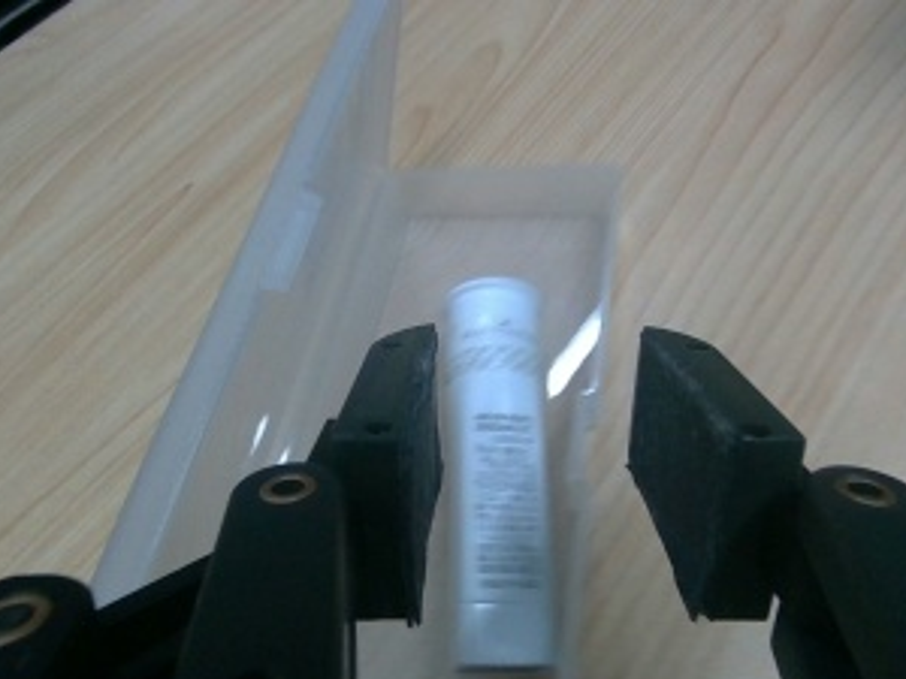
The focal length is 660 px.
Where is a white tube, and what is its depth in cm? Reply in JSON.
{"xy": [496, 499], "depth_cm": 12.3}
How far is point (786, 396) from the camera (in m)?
0.161
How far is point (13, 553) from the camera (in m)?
0.182
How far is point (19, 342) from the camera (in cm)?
22.4
